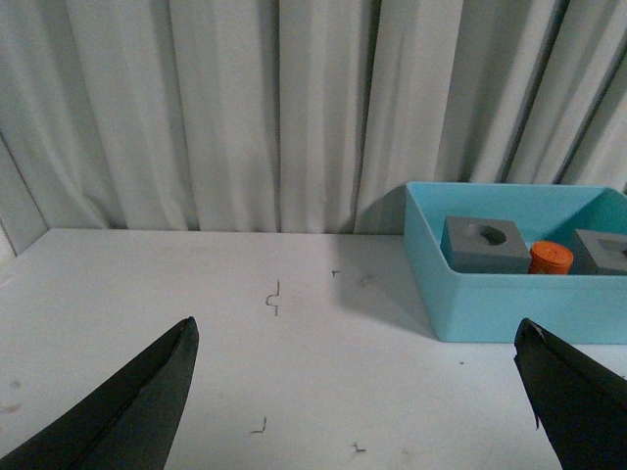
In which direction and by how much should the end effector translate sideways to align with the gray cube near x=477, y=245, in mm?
right: 192 millimetres

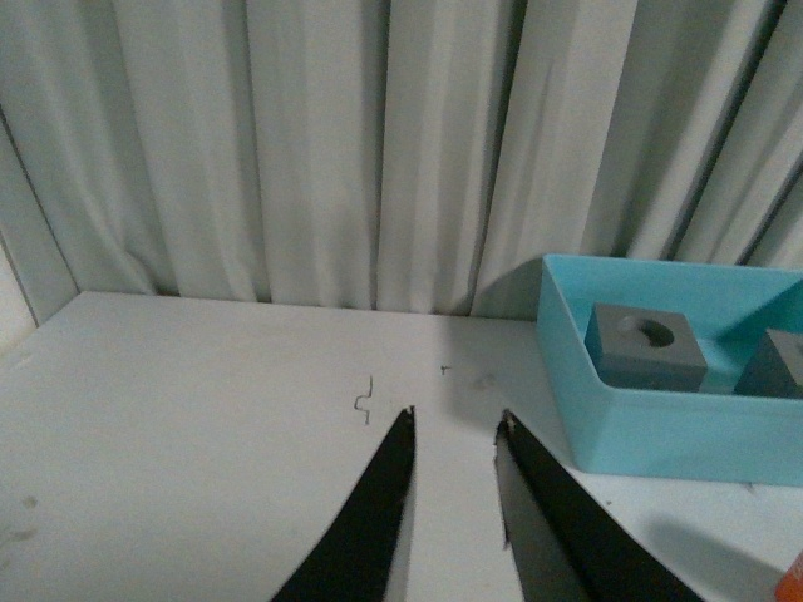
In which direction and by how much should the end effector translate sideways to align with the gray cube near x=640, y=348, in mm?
right: 211 millimetres

